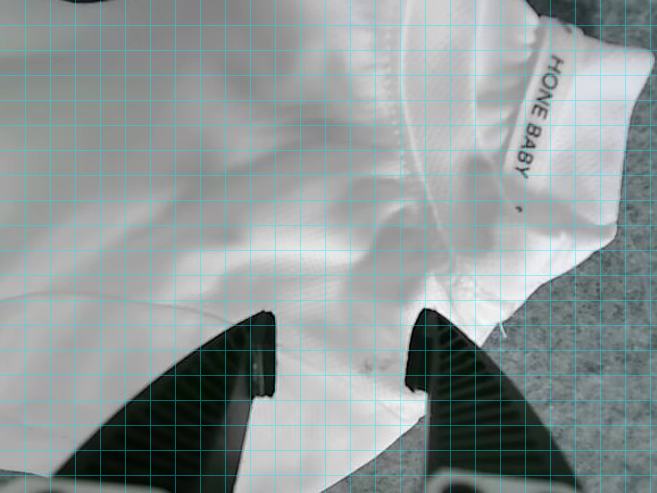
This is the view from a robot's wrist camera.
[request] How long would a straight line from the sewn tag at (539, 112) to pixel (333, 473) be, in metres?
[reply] 0.136
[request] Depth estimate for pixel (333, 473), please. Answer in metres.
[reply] 0.188
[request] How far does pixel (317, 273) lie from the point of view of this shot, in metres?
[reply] 0.159
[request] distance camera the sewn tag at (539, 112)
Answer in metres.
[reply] 0.146
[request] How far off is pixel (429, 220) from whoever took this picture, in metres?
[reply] 0.155
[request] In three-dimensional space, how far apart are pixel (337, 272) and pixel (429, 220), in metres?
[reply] 0.031
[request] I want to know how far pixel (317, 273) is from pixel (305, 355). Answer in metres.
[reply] 0.027
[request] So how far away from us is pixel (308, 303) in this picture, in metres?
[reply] 0.161
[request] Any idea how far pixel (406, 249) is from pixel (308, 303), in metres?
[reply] 0.034
